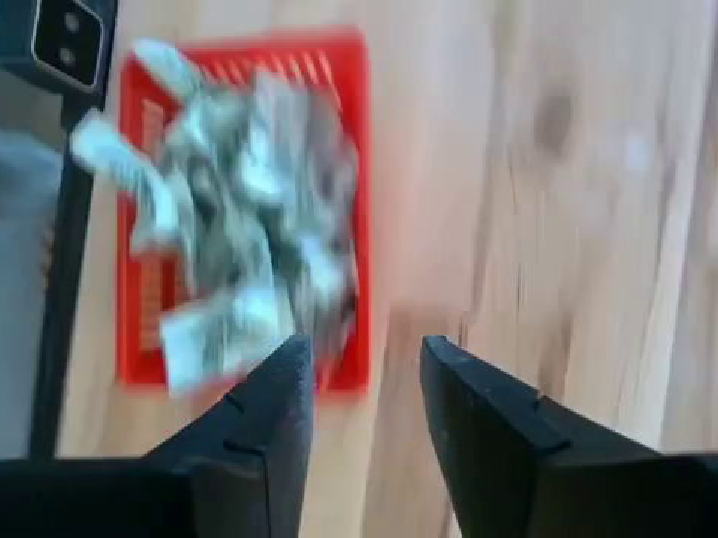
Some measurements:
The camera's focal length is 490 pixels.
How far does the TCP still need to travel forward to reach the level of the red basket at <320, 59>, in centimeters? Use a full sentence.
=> The remaining forward travel before the fingers are even with the red basket at <320, 59> is 12.7 cm.
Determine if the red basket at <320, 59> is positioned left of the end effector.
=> Yes
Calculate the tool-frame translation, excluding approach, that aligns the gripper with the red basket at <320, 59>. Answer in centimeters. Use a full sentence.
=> Move the gripper 1.4 cm to the left and 6.7 cm up.
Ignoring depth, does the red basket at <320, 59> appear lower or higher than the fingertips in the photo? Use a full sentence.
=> In the photo, the red basket at <320, 59> appears higher than the fingertips.
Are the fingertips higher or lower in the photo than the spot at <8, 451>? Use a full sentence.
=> In the photo, the fingertips appear higher than the spot at <8, 451>.
